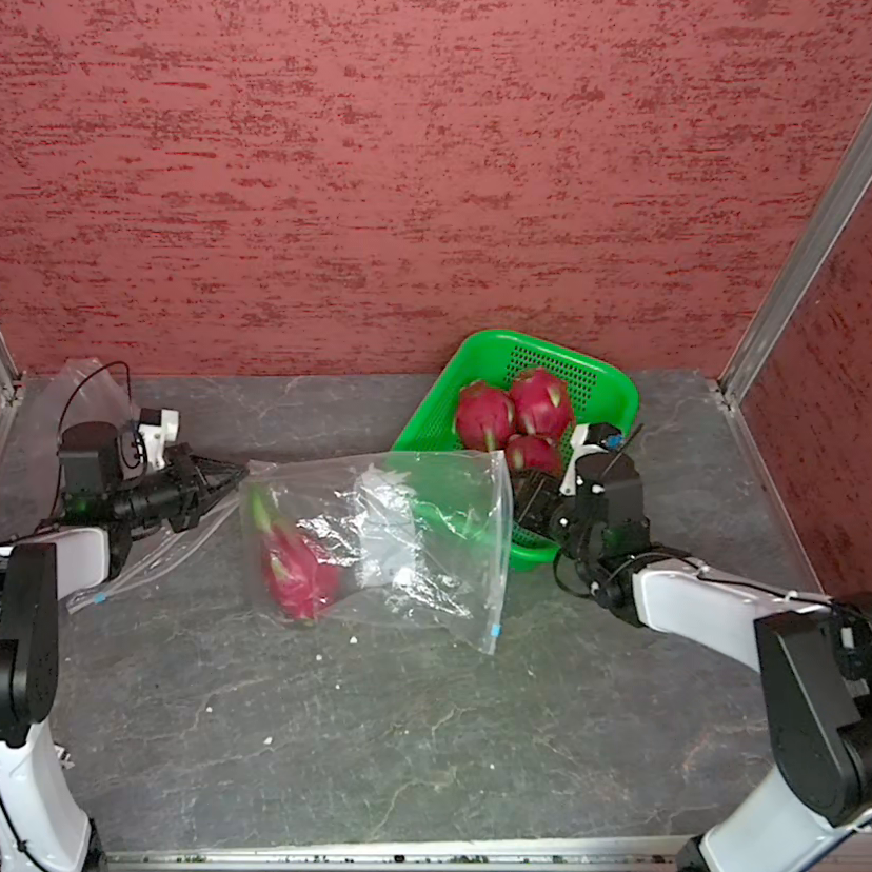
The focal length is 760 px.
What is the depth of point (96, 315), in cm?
117.1
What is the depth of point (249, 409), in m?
1.205
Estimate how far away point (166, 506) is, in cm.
86.1
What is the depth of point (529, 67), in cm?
87.6
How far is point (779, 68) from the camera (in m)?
0.884
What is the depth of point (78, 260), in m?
1.091
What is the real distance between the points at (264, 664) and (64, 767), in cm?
24.8
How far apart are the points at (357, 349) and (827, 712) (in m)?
0.859
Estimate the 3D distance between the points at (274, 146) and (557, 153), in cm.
35.5
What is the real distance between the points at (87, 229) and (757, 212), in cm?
91.4
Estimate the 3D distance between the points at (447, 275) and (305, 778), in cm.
69.8
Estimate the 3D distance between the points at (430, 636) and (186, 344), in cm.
60.0
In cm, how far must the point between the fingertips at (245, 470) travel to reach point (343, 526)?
15.0
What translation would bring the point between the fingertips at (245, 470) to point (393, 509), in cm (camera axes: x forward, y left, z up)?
-8.2, -17.5, -4.2
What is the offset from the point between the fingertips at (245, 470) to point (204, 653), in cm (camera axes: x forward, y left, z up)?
0.3, 5.1, -22.6
